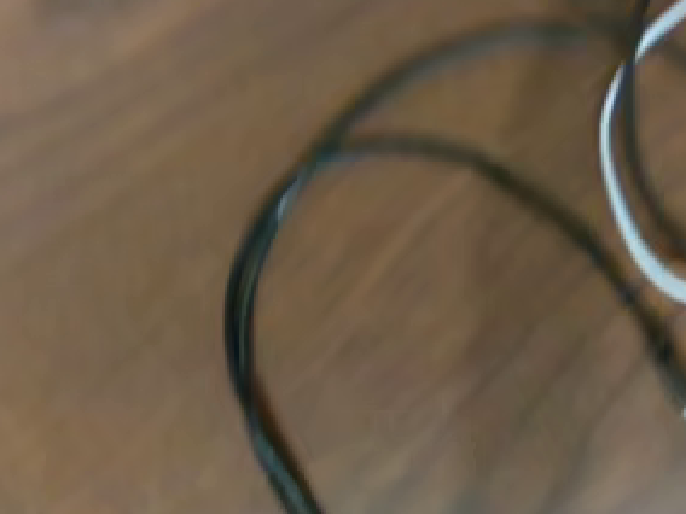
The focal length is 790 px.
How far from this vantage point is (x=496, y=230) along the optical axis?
0.277 meters

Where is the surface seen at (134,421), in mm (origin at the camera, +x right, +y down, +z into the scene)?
(-83, 65, 309)

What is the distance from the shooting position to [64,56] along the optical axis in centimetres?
32.2

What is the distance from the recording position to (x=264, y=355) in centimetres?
29.6

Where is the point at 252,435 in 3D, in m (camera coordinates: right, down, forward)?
(-0.034, 0.068, 0.296)

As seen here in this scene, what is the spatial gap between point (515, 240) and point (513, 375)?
0.047m

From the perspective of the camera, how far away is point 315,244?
29.3cm

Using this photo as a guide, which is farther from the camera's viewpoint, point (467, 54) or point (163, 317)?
point (163, 317)

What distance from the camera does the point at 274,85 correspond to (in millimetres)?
300

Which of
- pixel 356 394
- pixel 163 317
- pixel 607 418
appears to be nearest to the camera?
pixel 607 418

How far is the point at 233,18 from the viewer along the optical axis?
305mm

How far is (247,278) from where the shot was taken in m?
0.298

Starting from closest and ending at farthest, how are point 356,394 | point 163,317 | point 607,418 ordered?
point 607,418 < point 356,394 < point 163,317

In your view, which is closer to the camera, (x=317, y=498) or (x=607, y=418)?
(x=607, y=418)

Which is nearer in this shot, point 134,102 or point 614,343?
point 614,343

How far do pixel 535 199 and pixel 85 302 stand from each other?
0.590 ft

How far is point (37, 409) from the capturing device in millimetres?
319

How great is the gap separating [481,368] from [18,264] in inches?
7.60

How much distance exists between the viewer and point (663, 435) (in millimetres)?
261

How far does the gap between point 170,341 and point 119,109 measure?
9.5 cm

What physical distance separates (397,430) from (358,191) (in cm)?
8.8

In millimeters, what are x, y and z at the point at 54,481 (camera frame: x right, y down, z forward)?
(-118, 92, 316)

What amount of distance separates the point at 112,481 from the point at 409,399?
0.125m
